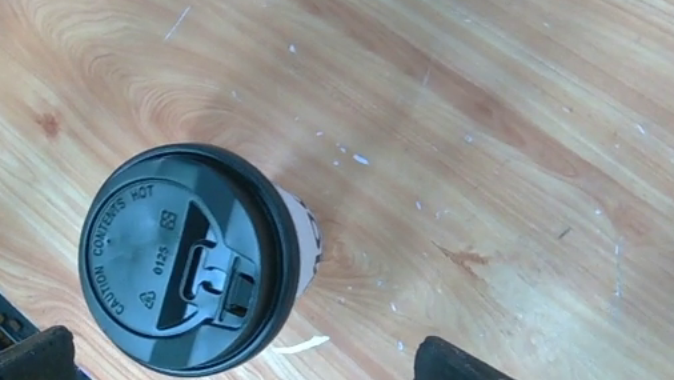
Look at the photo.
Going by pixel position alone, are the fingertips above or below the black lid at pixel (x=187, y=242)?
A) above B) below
B) below
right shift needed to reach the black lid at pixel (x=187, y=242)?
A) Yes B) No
B) No
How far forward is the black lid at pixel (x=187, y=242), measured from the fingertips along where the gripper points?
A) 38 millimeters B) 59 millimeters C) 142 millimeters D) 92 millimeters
B) 59 millimeters
